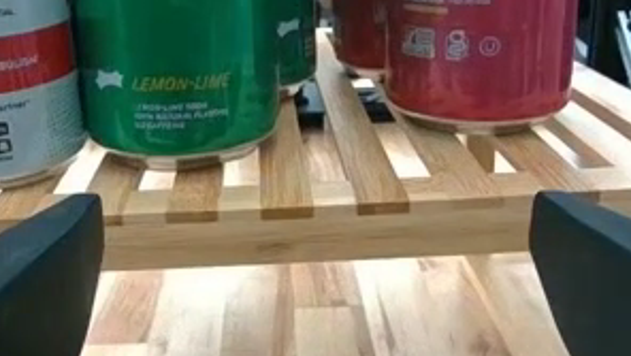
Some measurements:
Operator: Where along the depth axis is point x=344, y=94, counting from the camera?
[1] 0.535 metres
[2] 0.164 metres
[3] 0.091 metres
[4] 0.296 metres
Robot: 4
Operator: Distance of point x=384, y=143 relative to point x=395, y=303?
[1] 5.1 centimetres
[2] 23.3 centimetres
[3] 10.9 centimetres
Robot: 2
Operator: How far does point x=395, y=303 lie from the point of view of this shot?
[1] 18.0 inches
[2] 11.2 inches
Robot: 1
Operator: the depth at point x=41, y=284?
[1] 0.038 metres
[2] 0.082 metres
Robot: 2
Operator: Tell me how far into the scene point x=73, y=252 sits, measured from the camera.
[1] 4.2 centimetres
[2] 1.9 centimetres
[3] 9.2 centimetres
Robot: 3
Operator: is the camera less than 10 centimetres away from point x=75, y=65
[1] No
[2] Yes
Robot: 1
